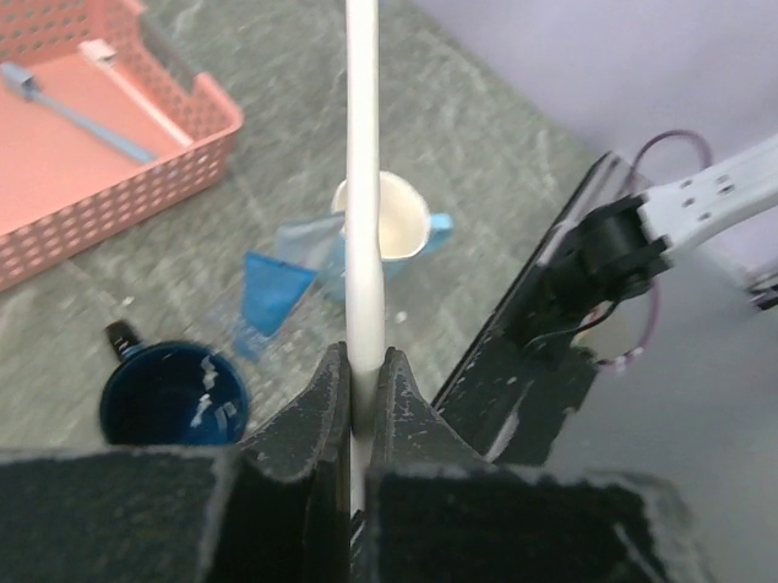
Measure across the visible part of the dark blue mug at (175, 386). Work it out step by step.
Actual size ≈ 8.4 cm
Endpoints: (106, 381), (247, 392)
Apparent size = sqrt((247 - 106)^2 + (392 - 381)^2) = 141 px
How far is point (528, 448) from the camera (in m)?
0.51
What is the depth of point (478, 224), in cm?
61.8
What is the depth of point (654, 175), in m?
0.76
